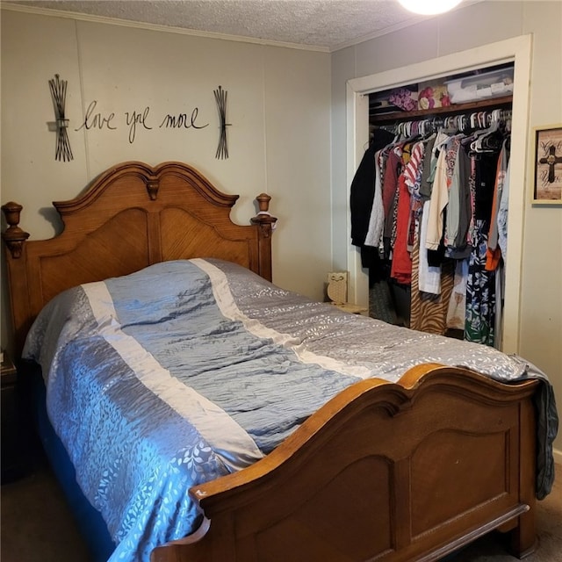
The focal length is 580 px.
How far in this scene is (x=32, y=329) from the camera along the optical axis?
9.16 ft

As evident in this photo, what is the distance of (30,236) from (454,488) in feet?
7.51

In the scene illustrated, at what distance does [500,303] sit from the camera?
313cm

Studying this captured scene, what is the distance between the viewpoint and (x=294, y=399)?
1.76 metres

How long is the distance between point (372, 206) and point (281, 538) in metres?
2.51

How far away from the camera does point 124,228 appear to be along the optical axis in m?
3.11

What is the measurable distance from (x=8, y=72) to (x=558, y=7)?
252 cm

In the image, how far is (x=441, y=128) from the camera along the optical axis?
135 inches

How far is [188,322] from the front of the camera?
2660 mm

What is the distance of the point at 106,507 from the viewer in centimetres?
169

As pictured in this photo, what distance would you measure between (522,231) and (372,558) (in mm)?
1717

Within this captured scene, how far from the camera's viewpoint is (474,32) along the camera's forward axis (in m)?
2.85

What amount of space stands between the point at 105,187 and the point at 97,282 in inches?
19.8

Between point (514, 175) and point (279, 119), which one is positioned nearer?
point (514, 175)

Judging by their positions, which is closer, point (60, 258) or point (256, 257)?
point (60, 258)

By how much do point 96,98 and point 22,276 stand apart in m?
0.99

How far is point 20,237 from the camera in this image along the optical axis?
110 inches

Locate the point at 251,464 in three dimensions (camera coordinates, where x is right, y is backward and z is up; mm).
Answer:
(-75, -1480, -470)

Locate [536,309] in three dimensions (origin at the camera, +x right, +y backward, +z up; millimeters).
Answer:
(1212, -2742, -136)

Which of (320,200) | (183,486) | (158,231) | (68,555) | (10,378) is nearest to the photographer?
(183,486)

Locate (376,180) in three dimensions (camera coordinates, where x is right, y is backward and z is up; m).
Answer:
(0.60, -3.63, 0.63)

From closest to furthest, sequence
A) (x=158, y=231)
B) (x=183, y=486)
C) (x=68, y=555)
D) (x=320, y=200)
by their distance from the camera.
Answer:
(x=183, y=486) → (x=68, y=555) → (x=158, y=231) → (x=320, y=200)

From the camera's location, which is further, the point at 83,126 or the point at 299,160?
the point at 299,160
